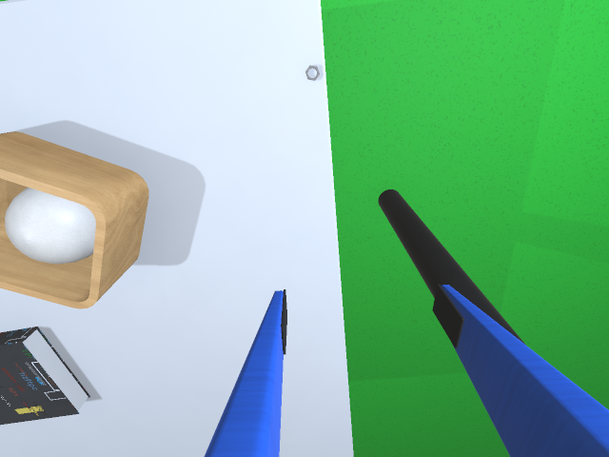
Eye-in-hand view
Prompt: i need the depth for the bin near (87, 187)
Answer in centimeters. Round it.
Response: The camera is 22 cm from the bin near (87, 187).

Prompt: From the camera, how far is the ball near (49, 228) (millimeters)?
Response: Around 218 mm.

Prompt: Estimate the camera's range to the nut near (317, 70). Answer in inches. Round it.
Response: About 9 in.

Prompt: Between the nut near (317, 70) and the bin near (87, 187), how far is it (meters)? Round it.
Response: Around 0.19 m, point to point.

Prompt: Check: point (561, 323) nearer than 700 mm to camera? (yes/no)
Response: no

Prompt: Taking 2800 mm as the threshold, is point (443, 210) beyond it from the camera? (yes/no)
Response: no

